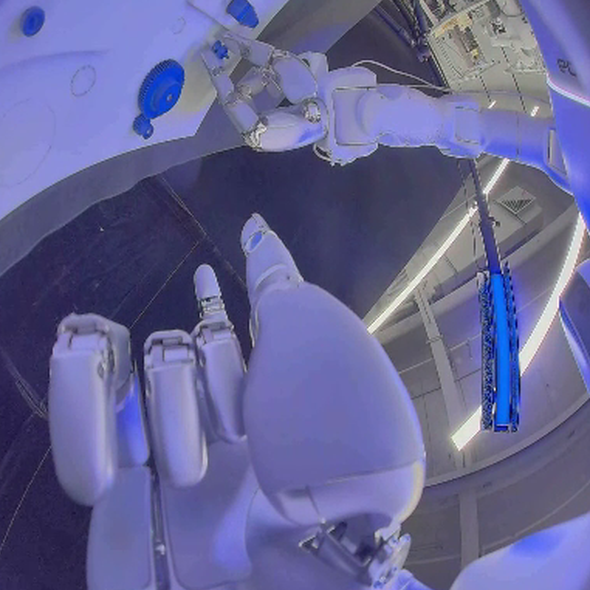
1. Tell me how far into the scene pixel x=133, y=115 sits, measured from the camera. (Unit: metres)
0.159
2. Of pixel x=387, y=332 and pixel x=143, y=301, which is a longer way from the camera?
pixel x=387, y=332
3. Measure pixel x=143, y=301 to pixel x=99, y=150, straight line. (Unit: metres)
0.599
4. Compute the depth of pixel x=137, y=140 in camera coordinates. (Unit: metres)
0.195
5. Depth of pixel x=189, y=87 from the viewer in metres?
0.211
